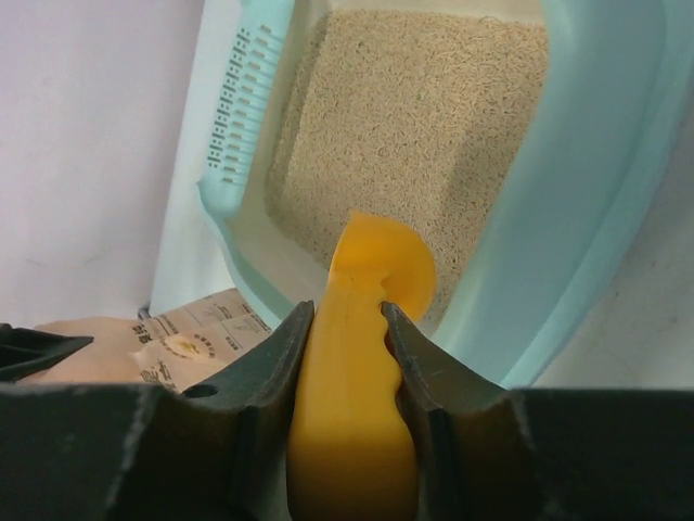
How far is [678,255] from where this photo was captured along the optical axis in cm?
26.8

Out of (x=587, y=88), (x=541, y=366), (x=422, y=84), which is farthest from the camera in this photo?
(x=422, y=84)

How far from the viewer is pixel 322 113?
522 mm

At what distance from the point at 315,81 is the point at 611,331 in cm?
42.6

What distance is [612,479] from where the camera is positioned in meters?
0.030

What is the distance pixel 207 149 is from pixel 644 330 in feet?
1.591

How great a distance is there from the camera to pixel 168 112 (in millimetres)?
876

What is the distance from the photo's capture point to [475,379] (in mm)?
82

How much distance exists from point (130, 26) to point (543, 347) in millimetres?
888

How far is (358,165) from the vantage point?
0.474 m

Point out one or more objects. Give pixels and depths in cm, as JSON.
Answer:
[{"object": "litter bed", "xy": [412, 141], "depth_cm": 42.2}, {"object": "scoop", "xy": [363, 358], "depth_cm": 9.9}]

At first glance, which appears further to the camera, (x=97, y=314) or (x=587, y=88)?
(x=97, y=314)

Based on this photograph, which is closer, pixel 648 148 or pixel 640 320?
pixel 648 148

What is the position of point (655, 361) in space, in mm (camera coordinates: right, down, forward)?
(200, 65, 277)

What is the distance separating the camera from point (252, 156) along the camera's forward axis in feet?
1.629

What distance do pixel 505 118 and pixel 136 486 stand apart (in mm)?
377

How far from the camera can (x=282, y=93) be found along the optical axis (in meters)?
0.532

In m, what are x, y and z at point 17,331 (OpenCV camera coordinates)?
(-0.312, 0.064, 0.391)
